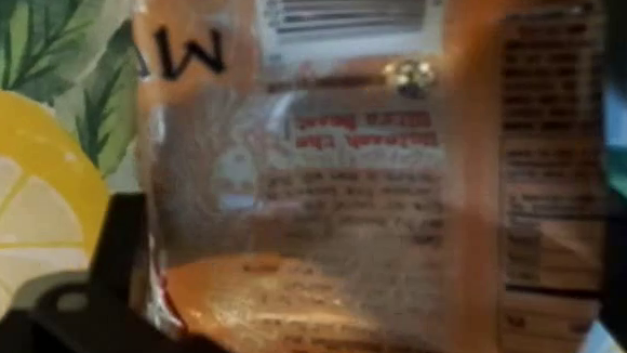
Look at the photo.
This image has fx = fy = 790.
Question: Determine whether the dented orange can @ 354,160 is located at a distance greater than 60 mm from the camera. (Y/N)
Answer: Y

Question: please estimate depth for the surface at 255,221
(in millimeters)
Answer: Maybe 143 mm.

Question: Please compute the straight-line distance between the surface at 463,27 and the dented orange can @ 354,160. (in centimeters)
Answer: approx 2.9 cm

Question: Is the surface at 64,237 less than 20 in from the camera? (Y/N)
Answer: Y

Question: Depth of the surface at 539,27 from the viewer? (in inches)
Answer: 5.2 in.

